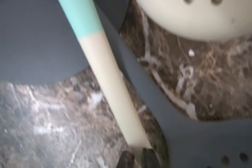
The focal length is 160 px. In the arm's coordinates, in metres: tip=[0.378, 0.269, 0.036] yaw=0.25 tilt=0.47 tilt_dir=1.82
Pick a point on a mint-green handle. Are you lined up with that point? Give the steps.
Mint-green handle: at (105, 73)
Spot straight below the gripper: (138, 155)
Gap right in the picture ~ -0.018 m
Gap up in the picture ~ 0.047 m
Picture right, in the arm's axes = (cos(yaw), sin(yaw)) = (cos(0.25), sin(0.25)) = (0.969, 0.247)
Picture up, in the arm's axes = (-sin(yaw), cos(yaw)) = (-0.247, 0.969)
Move = gap right * picture right + gap up * picture up = -0.018 * (0.969, 0.247) + 0.047 * (-0.247, 0.969) = (-0.029, 0.041) m
New position = tip + move = (0.378, 0.269) + (-0.029, 0.041) = (0.349, 0.310) m
Distance to move = sqrt((-0.029)**2 + 0.041**2) = 0.050 m
Lined up (within 0.02 m)? 0.050 >= 0.02, so no
